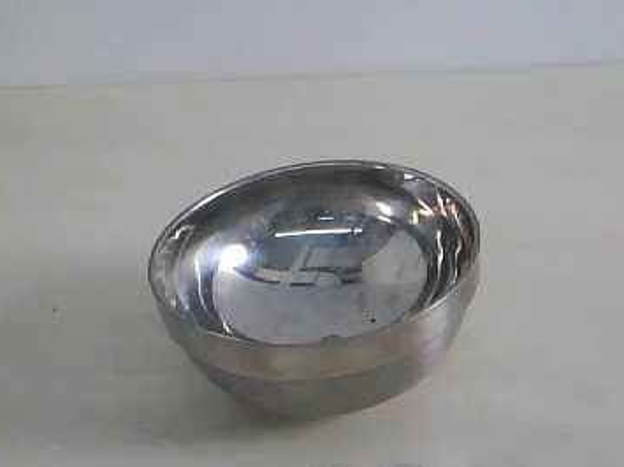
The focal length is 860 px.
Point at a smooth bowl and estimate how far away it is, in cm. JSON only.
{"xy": [315, 283], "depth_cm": 39.7}
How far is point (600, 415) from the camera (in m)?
0.366
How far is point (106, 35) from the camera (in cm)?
69.0
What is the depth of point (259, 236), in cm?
41.1
